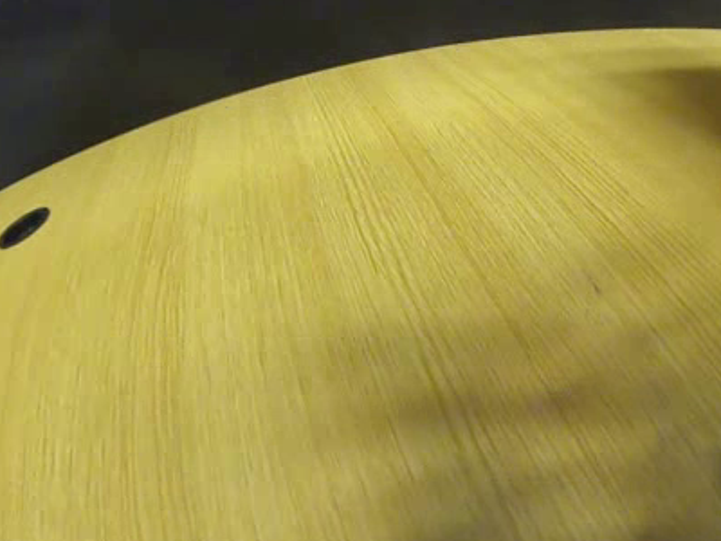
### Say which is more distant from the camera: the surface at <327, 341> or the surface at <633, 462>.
The surface at <327, 341>

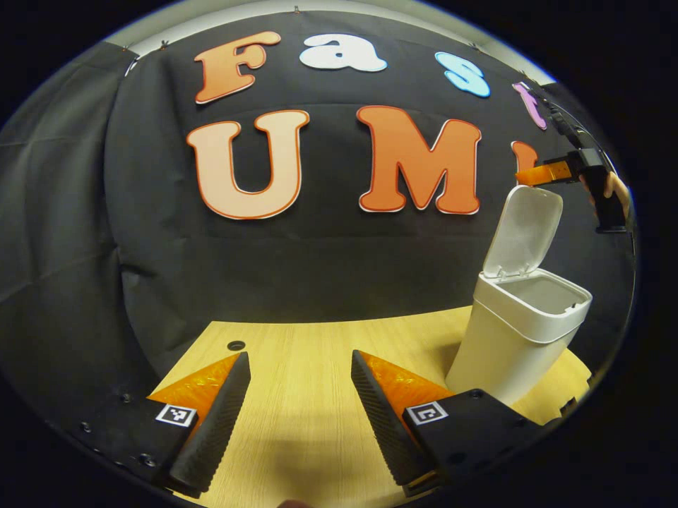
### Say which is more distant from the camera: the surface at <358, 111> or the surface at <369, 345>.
The surface at <369, 345>

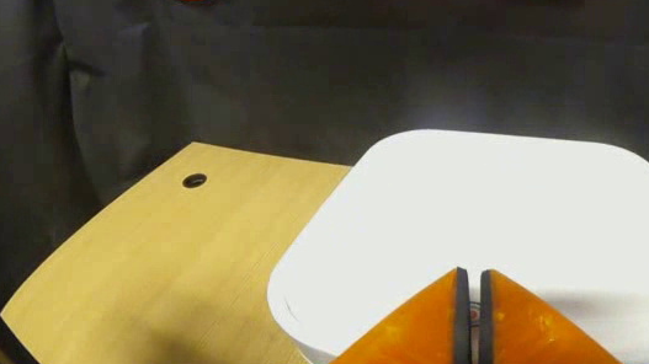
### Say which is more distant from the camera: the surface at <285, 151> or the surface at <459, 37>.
The surface at <285, 151>

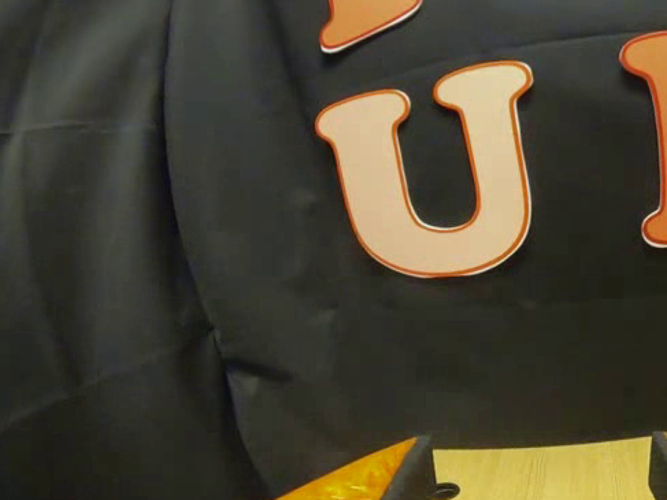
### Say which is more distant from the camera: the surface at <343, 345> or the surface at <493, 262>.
The surface at <343, 345>

